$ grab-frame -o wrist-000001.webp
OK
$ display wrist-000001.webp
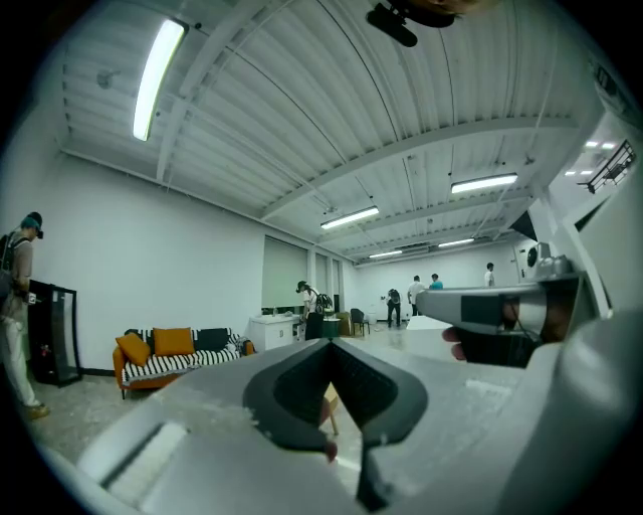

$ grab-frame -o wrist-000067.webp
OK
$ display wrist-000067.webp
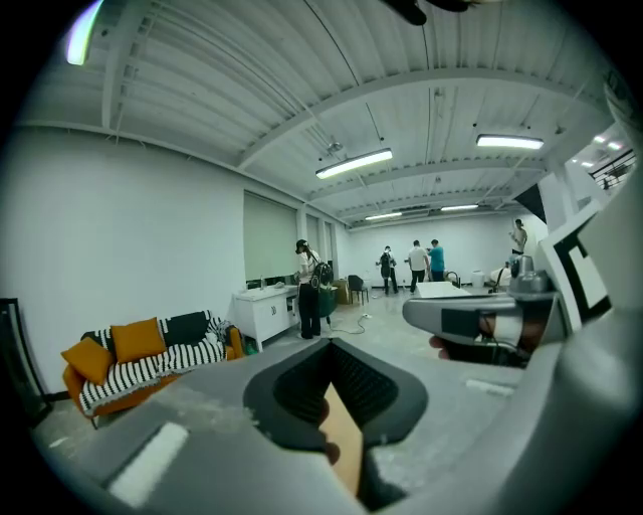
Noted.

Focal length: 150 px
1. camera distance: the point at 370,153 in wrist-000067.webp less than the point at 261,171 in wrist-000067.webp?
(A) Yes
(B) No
(A)
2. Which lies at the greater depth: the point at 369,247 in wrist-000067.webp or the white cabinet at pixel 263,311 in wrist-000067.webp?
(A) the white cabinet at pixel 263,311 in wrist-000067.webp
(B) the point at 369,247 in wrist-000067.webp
(B)
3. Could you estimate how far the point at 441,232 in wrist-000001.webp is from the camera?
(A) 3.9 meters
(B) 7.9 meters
(A)
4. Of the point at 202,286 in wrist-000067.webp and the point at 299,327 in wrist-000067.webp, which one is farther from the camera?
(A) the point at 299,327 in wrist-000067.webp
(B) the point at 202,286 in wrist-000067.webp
(A)
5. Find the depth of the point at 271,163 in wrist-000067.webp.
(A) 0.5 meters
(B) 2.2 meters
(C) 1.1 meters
(B)
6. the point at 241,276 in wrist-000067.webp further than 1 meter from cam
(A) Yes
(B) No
(A)
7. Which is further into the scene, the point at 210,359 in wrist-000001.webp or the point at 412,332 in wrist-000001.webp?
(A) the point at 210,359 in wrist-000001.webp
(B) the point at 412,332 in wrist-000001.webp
(B)
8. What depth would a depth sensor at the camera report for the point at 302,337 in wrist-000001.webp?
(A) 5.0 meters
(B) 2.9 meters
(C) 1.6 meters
(B)
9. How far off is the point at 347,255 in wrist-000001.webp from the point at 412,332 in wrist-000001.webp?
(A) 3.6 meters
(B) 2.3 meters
(A)
